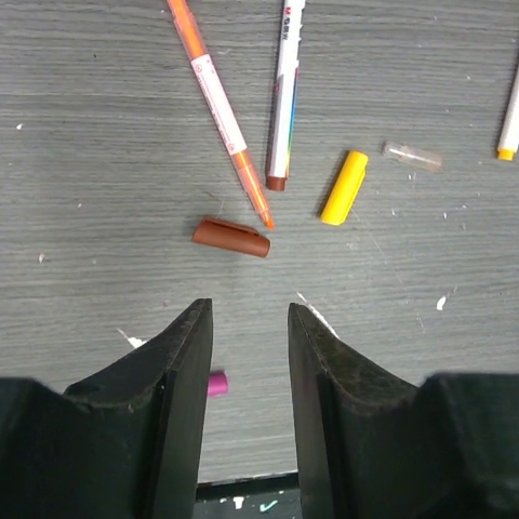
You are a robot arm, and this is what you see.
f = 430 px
Operator check: the brown cap at column 216, row 233 left or right of TCP?
=> left
Which way should the end effector shift to line up with the white pen at column 287, row 75, left or right?
=> right
Does the hand's line of travel pass the orange pen at column 185, row 22 at a distance of 2.7 centimetres or less?
=> no
If I'm looking through this camera, how far away is the white pen at column 287, row 75? No need to be exact.
=> about 21 centimetres
Advance the TCP 31 centimetres along its approach direction: would it remain short of the orange pen at column 185, row 22?
=> no
